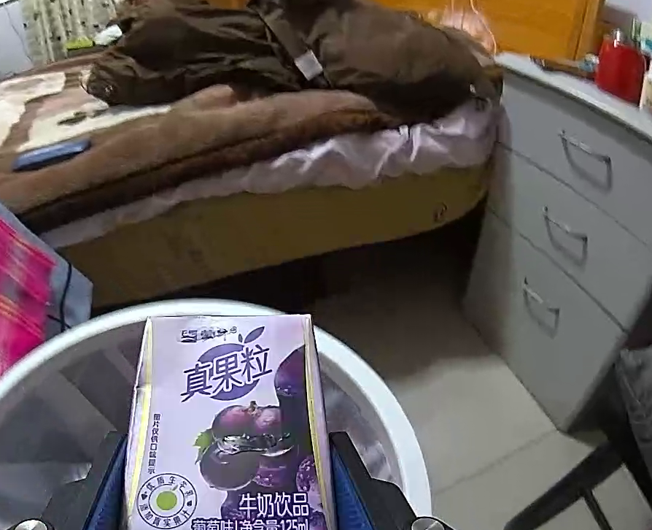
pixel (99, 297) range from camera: 61.2 centimetres
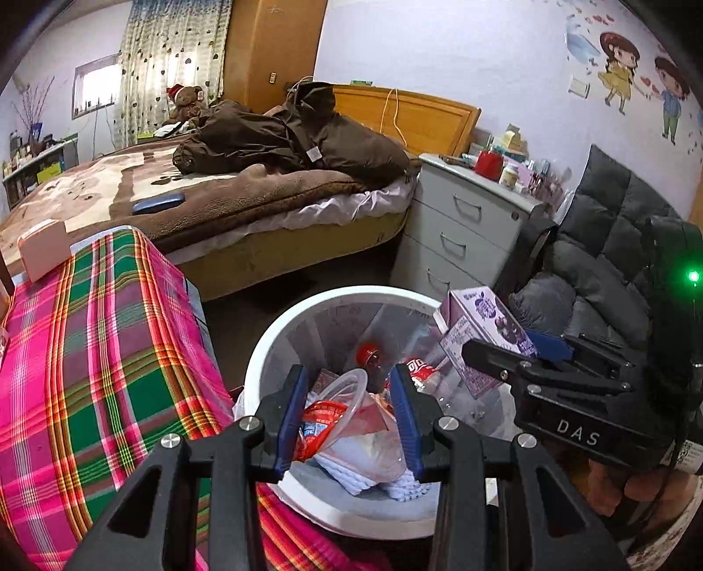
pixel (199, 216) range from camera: 47.6 centimetres
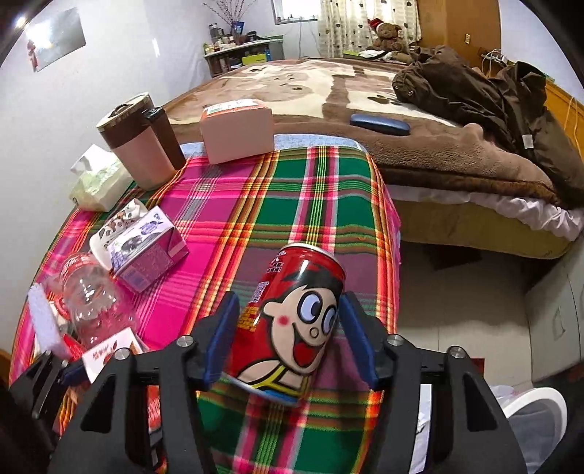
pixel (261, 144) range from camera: 26.8 centimetres
